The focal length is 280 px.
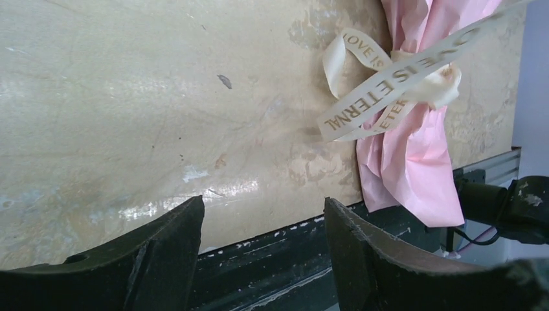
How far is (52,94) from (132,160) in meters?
0.06

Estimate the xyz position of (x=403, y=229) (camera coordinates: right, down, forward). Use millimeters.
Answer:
(174, 100, 388)

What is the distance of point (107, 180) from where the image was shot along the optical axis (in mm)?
188

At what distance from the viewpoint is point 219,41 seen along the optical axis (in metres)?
0.22

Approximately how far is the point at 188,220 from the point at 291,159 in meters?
0.16

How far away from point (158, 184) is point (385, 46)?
293 millimetres

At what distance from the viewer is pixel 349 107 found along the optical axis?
0.799ft

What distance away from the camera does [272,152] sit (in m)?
0.26

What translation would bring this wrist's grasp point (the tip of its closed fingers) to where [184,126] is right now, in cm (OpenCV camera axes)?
(-6.4, -4.9, 6.4)

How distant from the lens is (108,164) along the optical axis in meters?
0.19

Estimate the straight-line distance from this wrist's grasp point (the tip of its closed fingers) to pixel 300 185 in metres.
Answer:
0.14

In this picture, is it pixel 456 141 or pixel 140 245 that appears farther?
pixel 456 141

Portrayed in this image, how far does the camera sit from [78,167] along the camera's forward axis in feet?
0.58

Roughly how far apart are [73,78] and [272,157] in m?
0.16

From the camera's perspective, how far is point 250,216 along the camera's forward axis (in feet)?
0.84

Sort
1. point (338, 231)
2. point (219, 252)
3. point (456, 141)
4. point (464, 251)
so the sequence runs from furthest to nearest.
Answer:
1. point (464, 251)
2. point (456, 141)
3. point (219, 252)
4. point (338, 231)

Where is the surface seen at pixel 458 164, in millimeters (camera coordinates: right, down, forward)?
(309, 12, 476)

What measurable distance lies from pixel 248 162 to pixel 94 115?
119mm

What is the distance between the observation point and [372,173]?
31.6 cm

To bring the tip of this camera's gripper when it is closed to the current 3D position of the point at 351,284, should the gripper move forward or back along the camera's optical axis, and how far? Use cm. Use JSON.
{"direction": "back", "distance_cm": 5.1}

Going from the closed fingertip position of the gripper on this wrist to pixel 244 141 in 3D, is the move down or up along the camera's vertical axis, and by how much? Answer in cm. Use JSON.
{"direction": "up", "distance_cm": 3.8}

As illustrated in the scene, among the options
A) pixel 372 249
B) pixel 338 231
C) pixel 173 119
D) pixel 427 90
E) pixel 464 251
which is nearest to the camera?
pixel 372 249

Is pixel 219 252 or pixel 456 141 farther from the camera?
pixel 456 141

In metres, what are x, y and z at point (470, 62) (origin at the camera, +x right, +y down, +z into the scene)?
(0.318, -0.158, 0.456)

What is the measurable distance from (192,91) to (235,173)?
2.99 inches

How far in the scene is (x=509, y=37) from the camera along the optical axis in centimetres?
53.1

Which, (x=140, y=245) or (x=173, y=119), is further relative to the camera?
(x=173, y=119)
